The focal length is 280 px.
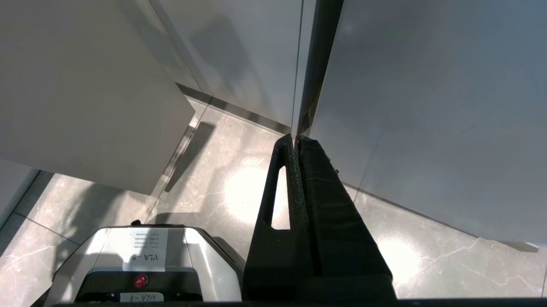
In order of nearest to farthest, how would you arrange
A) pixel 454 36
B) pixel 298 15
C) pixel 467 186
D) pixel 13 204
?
pixel 454 36, pixel 298 15, pixel 467 186, pixel 13 204

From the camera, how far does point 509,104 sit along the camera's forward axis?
285 millimetres

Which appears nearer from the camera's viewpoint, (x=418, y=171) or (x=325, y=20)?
(x=325, y=20)

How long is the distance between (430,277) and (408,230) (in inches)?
5.41

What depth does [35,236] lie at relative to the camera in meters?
0.848

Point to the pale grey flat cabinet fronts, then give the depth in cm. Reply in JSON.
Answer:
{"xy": [427, 106], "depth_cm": 34.2}

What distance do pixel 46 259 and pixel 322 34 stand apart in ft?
3.343

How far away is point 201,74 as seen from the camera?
2.377 feet

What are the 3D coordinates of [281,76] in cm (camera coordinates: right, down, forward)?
(1.2, -16.4, 58.4)

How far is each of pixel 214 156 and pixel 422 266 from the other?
70.5 cm

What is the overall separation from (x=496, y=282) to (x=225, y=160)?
0.848 metres

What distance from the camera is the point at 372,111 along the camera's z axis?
15.78 inches

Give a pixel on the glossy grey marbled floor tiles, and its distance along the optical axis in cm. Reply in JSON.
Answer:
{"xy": [239, 192], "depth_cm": 86.4}

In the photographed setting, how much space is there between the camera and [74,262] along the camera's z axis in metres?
0.644

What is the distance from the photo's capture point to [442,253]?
2.558ft

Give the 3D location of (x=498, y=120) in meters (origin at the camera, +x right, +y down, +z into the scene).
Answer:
(0.255, -0.038, 0.311)

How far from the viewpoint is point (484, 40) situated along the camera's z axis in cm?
23.2

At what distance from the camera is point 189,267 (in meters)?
0.624
